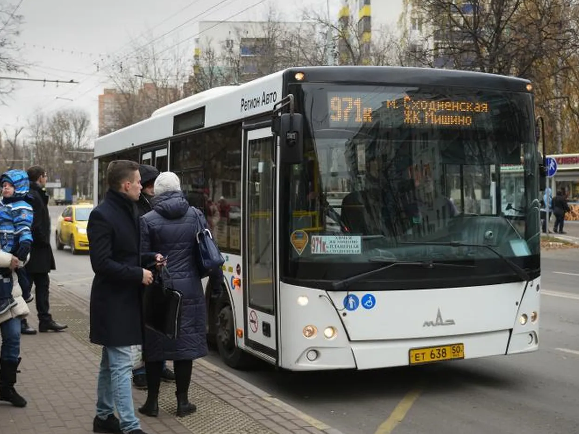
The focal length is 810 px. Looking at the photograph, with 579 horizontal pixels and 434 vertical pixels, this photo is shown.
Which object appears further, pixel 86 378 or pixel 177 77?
pixel 177 77

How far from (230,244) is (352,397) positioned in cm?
200

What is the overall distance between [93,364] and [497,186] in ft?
13.9

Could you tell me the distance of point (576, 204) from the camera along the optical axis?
40974mm

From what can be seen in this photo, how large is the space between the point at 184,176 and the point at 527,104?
13.4 ft

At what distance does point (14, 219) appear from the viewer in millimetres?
5954

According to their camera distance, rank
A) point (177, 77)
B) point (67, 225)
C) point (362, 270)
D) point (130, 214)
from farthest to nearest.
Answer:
point (177, 77), point (67, 225), point (362, 270), point (130, 214)

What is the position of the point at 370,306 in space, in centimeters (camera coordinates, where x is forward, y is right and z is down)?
(678, 68, 75)

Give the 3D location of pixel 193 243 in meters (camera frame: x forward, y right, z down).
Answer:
(5.86, -0.70, 0.19)

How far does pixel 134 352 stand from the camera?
6823 millimetres

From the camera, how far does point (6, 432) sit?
549 cm

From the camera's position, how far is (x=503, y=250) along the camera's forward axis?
733 cm

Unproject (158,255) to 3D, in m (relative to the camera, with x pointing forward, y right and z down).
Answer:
(5.45, -0.89, 0.26)

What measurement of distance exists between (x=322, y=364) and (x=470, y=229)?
1799 mm

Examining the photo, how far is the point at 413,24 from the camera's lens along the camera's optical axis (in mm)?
35361

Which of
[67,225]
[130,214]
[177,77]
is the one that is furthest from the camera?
[177,77]

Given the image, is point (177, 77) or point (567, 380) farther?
point (177, 77)

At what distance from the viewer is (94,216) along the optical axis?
17.0 ft

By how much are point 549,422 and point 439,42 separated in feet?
84.5

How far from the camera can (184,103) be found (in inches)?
398

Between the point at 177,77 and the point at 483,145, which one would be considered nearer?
the point at 483,145

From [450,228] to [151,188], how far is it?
8.65ft

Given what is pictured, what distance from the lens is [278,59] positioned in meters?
36.3
